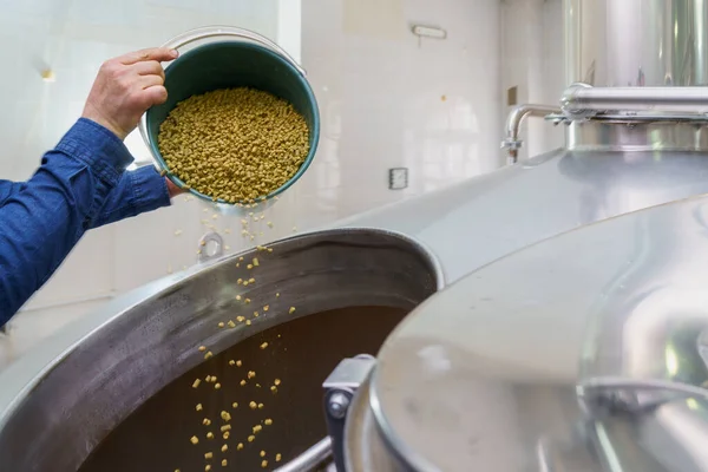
Depth to point (27, 98), please.
1. 52 cm
2. 175 cm
3. 28 cm
4. 95 cm
2
Depth of the pile of malt pellet from the viewer?
1. 260 cm
2. 120 cm
3. 176 cm
2
Check whether the distance from the camera to the cuff of shirt at (97, 150) exceeds 44 cm.
1. No
2. Yes
2
The teal plastic bucket is it farther from camera than point (38, 217)?
1. No
2. Yes
2
Is point (326, 314) less than 76 cm out from the lens?
1. Yes
2. No
2
I'd like the distance from the camera to point (104, 26).
1. 454 cm
2. 187 cm
3. 120 cm
4. 292 cm
2
